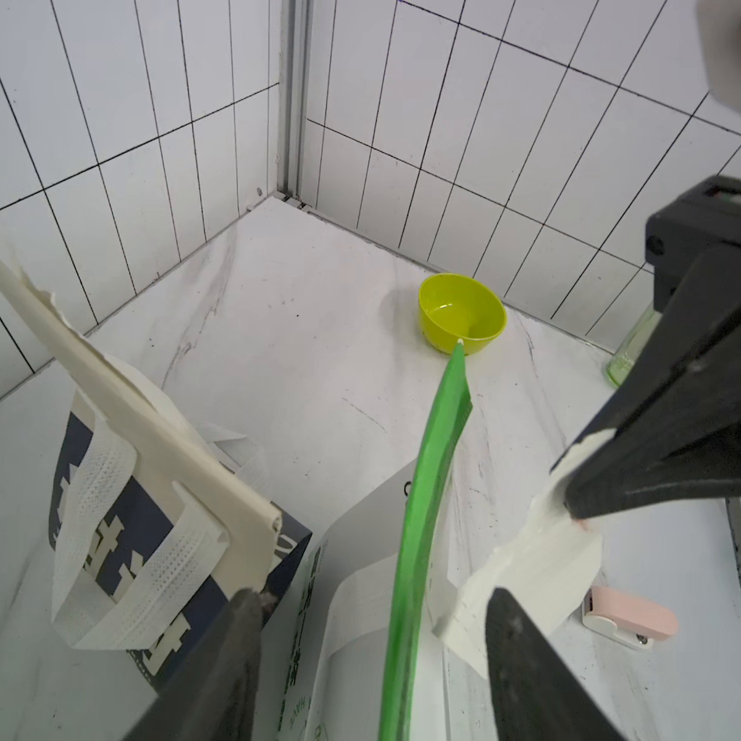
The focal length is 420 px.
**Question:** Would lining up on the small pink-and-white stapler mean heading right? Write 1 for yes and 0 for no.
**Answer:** 1

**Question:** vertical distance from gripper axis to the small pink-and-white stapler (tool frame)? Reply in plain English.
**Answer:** You need 23.8 cm down.

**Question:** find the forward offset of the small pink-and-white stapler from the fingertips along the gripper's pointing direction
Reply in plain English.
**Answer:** About 15.7 cm.

